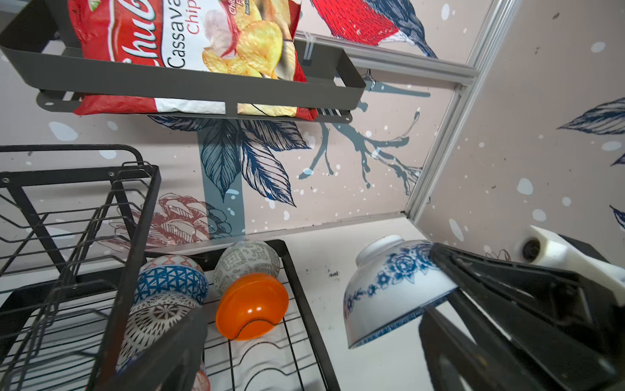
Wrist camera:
Q1. Estimate the distance between the camera and the spot at column 491, row 248. Measure in cm.
A1. 56.6 cm

Q2. The spot at column 137, row 239 and the spot at column 112, row 372: which of them is farther from the lens?
A2. The spot at column 137, row 239

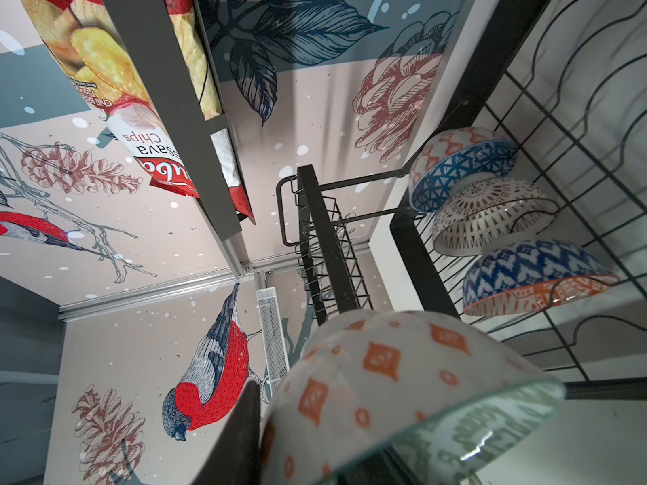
Q3. Estimate the distance between the camera and the spot at column 298, row 110. Measure in cm.
A3. 46.3 cm

Q4. The spot at column 223, row 119 and the spot at column 56, row 302: which of them is farther from the lens?
A4. The spot at column 56, row 302

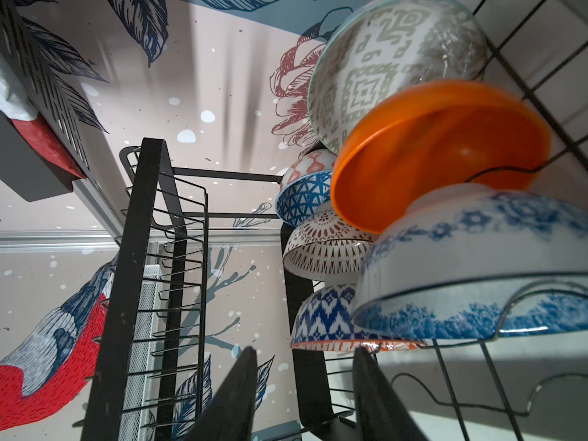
Q5. Estimate the distance between the camera and the spot at column 551, row 252. Measure in cm.
A5. 6.8 cm

Q6. The spot at column 29, row 344 and the spot at column 188, row 88: which of them is farther from the lens?
A6. The spot at column 29, row 344

